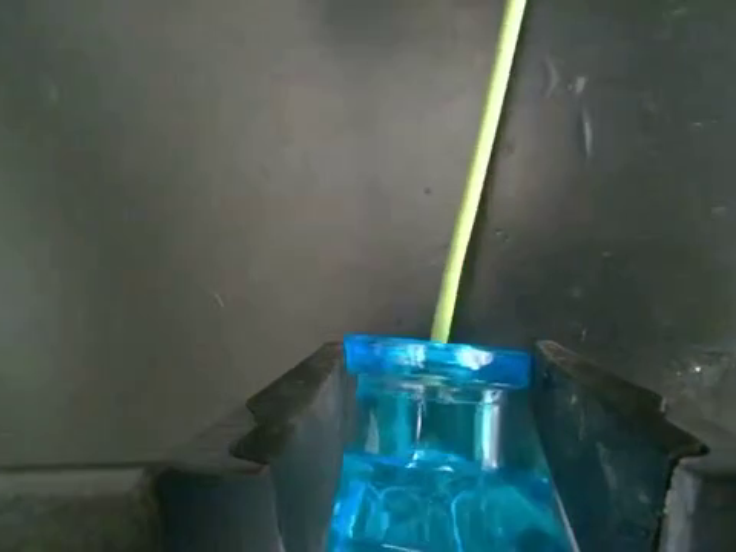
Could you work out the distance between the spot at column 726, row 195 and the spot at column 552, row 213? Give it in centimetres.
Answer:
4 cm
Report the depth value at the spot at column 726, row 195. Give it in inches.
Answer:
5 in
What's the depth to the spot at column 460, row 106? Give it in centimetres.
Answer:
14 cm
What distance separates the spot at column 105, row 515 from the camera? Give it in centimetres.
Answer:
3 cm
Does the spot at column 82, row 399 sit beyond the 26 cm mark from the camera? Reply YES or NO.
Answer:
NO
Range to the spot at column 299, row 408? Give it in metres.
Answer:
0.07 m
